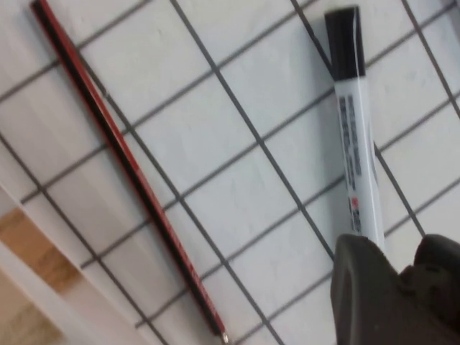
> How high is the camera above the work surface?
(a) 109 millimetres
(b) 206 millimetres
b
